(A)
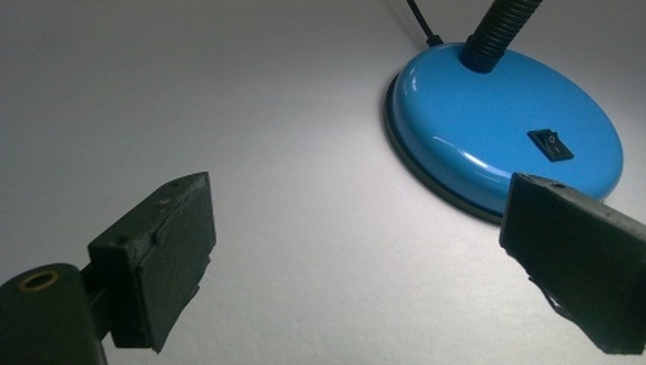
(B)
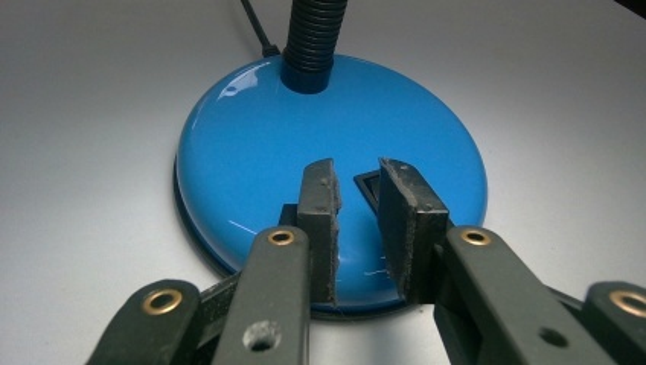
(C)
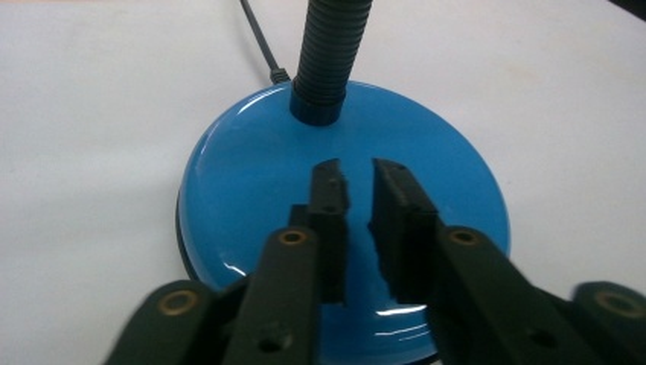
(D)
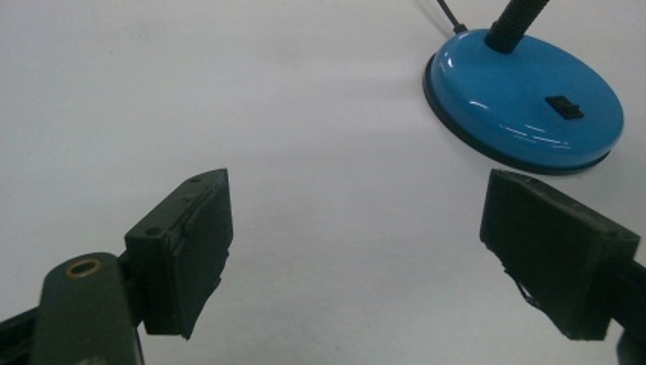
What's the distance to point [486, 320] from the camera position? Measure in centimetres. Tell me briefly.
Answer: From the lens, point [486, 320] is about 15 cm away.
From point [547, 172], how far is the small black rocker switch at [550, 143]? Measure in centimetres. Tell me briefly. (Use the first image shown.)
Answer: The straight-line distance between point [547, 172] and the small black rocker switch at [550, 143] is 2 cm.
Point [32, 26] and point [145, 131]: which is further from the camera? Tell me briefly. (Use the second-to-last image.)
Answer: Of point [32, 26] and point [145, 131], the more distant from the viewpoint is point [32, 26].
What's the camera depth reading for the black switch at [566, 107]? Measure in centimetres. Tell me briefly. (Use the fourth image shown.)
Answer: The black switch at [566, 107] is at a depth of 21 cm.
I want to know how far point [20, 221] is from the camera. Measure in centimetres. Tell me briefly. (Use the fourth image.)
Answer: Point [20, 221] is at a depth of 15 cm.
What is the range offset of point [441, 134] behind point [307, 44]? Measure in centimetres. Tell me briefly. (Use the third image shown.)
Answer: From the camera, point [441, 134] is more distant than point [307, 44] by 3 cm.
